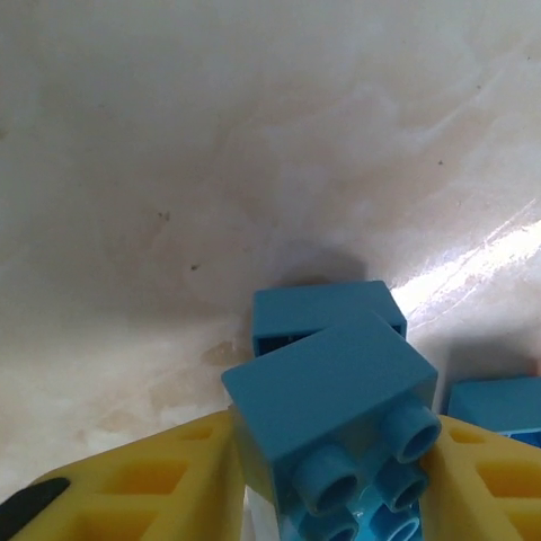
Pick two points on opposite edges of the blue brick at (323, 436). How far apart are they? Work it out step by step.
Actual size ≈ 3.4 cm
Opposite edges: (240, 456), (431, 411)
Size in the image = sqrt((431 - 240)^2 + (456 - 411)^2) = 196 px
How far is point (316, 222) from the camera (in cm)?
10.4
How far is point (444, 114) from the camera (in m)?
0.097
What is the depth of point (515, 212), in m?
0.110
